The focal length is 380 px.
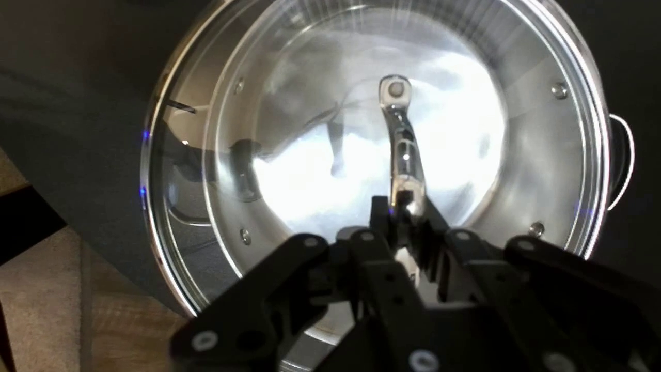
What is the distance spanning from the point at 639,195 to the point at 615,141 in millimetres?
65

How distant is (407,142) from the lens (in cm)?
16.3

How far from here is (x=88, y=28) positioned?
293 millimetres

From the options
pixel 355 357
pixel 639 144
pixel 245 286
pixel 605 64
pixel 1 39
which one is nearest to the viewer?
pixel 355 357

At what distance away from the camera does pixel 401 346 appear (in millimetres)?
72

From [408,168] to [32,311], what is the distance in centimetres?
142.1

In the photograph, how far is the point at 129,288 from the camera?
3.811ft

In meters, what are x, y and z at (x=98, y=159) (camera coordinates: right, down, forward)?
(-0.197, -0.023, 0.320)

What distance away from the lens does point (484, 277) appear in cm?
9.7

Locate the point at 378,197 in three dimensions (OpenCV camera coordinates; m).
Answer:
(0.020, 0.004, 0.163)

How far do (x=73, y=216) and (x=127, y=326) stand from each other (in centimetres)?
104.3

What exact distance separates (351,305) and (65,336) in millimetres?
1410

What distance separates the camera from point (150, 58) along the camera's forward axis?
302mm

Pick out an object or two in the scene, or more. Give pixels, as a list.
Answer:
- glass lid (400, 129)

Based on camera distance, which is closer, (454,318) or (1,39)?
(454,318)

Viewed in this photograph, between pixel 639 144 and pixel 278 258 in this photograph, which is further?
pixel 639 144

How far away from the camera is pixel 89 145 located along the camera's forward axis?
0.317m

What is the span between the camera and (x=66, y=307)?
1.156 meters
